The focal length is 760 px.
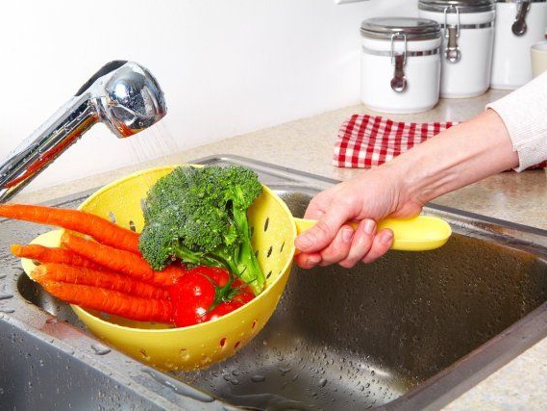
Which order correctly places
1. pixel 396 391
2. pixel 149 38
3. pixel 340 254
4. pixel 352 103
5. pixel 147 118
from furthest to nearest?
pixel 352 103
pixel 149 38
pixel 396 391
pixel 340 254
pixel 147 118

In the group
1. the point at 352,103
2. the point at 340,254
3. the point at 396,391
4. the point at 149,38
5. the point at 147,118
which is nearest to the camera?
the point at 147,118

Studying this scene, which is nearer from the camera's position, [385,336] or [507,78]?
[385,336]

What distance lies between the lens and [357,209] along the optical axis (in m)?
0.96

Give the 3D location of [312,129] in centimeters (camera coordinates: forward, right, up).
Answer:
(155, 8, 16)

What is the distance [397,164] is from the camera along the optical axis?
1.03 metres

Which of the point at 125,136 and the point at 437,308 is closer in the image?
the point at 125,136

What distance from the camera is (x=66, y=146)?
76 centimetres

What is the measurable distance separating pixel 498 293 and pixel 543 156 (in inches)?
7.6

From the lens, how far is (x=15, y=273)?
953mm

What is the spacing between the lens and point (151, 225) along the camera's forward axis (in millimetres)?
866

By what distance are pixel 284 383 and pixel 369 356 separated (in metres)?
0.13

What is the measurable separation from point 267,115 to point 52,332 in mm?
838

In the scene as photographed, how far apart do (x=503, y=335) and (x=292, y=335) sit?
47 centimetres

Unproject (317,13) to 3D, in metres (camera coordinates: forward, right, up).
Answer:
(1.59, 0.09, 0.40)

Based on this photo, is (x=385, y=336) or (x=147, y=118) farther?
(x=385, y=336)

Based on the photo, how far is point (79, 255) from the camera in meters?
0.86

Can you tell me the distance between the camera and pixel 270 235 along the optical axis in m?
0.96

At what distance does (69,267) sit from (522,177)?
0.78 m

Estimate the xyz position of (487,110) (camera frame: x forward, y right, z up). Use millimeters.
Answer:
(1041, 294, 131)

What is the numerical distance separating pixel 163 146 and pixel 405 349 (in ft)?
1.89

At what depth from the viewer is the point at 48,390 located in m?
0.82

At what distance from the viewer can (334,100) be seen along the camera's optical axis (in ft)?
5.56
